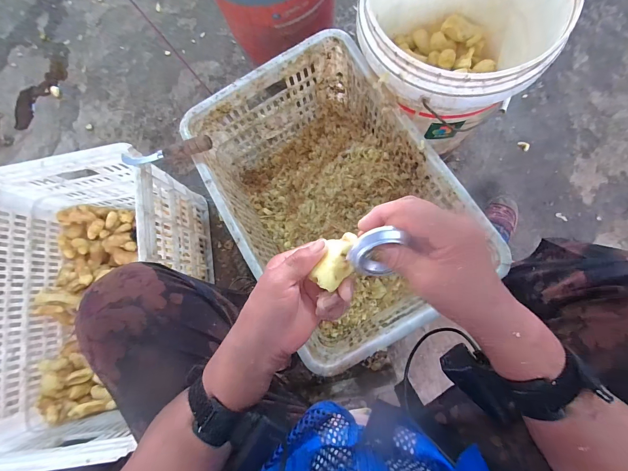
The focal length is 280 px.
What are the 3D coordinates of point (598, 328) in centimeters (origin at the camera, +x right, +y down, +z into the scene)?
(27.9, 9.1, 27.8)

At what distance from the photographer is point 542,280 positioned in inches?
15.96

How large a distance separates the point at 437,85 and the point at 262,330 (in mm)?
404

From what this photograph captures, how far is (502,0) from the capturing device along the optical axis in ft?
1.672

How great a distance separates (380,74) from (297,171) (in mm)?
305

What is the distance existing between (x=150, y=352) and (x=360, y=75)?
53.8 cm

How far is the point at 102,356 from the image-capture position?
0.289 metres

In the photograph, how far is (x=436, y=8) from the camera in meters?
0.569

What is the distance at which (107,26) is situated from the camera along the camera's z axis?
2.940 ft

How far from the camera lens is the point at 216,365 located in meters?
0.283

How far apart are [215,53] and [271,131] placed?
0.406 m

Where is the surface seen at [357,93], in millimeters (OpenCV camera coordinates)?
(89, -292, 581)

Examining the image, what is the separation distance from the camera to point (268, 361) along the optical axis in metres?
0.283

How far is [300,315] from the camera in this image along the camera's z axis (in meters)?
0.294

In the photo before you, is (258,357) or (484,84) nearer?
(258,357)

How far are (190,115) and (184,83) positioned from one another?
0.443m

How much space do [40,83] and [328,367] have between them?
1.206m

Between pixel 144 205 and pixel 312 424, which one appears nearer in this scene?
pixel 312 424

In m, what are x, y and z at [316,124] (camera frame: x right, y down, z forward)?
(0.007, -0.286, 0.727)

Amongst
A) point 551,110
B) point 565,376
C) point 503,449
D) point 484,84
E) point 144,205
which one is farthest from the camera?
point 551,110

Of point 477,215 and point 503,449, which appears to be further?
point 477,215

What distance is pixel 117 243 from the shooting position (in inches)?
28.46

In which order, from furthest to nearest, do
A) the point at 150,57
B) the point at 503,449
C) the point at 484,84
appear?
the point at 150,57, the point at 484,84, the point at 503,449
